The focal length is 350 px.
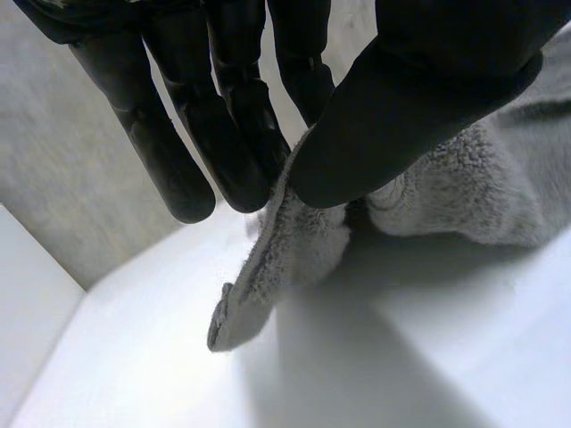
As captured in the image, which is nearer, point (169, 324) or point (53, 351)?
point (169, 324)

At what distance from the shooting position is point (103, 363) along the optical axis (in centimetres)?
36.4

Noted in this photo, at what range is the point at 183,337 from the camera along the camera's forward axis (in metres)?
0.328

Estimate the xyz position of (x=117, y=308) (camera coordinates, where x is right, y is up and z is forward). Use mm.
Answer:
(-233, -126, 479)

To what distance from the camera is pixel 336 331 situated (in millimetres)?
232

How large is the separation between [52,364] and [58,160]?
1.057ft

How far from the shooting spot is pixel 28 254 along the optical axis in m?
0.545

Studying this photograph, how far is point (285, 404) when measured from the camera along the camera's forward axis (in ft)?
0.670

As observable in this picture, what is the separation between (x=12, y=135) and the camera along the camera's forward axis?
547 mm

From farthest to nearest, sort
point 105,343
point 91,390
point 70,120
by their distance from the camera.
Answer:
point 70,120 → point 105,343 → point 91,390

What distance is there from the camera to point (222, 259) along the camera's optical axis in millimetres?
433

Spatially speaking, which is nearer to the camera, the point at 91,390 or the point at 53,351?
the point at 91,390

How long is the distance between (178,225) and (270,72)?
0.325 m

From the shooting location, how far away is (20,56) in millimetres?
523

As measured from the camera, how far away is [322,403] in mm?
193

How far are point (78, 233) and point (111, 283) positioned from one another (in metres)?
0.111

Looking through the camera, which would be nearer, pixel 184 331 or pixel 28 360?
pixel 184 331

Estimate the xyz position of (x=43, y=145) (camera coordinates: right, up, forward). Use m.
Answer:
(-0.394, 0.116, 0.562)

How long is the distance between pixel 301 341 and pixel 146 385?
14.8 cm

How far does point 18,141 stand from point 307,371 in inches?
23.32

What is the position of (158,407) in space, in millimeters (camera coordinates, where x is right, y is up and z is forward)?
(-96, -143, 260)

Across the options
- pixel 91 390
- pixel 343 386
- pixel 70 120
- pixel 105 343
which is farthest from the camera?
pixel 70 120

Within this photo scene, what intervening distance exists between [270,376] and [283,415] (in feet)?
0.109
